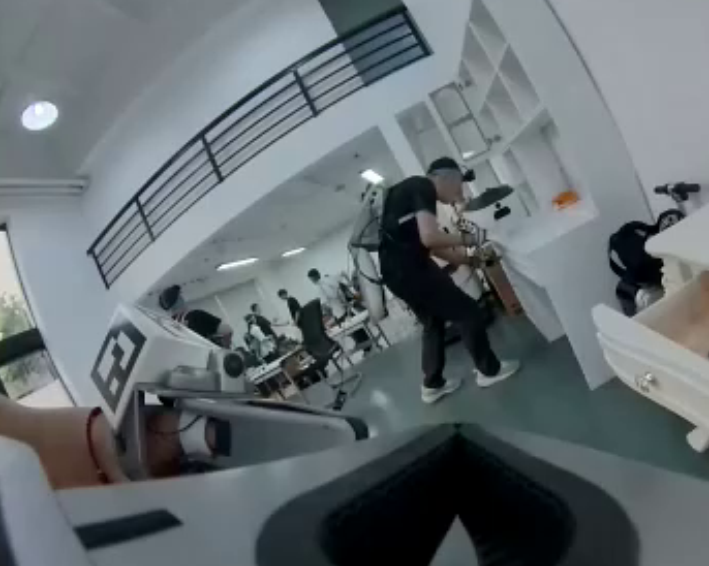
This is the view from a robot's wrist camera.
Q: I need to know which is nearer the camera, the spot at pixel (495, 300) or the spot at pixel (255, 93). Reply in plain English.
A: Closer: the spot at pixel (495, 300)
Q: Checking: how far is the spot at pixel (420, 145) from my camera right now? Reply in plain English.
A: It's roughly 3.59 m from the lens.
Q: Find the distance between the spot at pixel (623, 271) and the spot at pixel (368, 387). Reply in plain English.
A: Around 2.67 m.
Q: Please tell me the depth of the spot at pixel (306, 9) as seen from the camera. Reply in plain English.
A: Around 3.79 m.
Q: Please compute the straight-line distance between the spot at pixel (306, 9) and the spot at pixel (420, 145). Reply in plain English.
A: About 2.75 m, straight-line.
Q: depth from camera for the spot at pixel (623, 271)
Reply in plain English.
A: Its depth is about 0.79 m.
